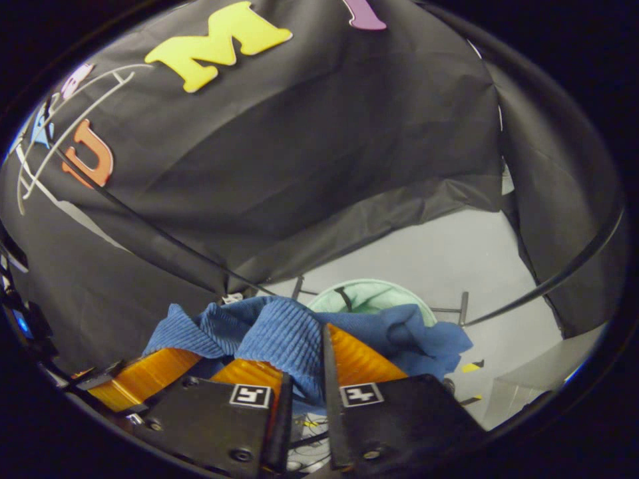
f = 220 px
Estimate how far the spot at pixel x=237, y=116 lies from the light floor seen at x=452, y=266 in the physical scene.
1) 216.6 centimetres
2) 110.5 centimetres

2

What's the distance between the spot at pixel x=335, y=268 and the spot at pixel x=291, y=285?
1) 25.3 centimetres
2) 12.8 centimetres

1

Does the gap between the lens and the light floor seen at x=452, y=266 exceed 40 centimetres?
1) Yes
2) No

1

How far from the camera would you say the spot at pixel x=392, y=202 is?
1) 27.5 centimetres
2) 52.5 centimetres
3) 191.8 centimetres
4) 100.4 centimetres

4

